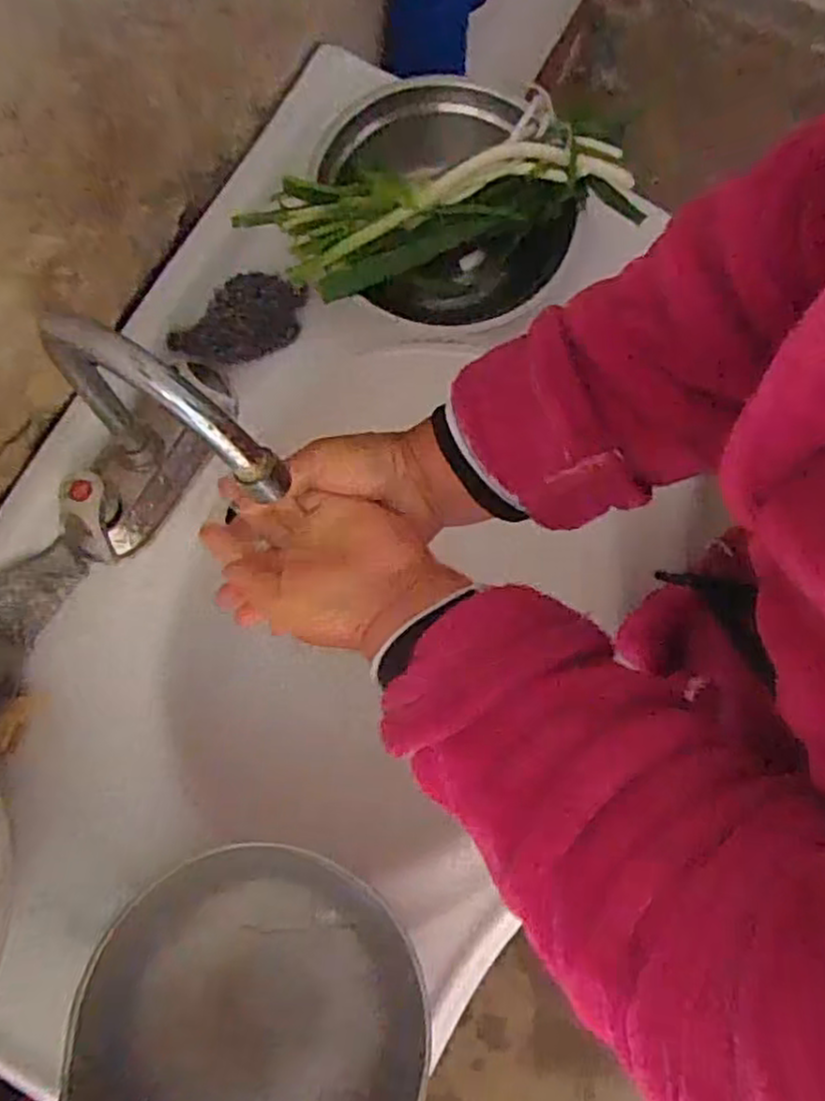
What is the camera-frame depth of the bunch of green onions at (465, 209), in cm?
53.2
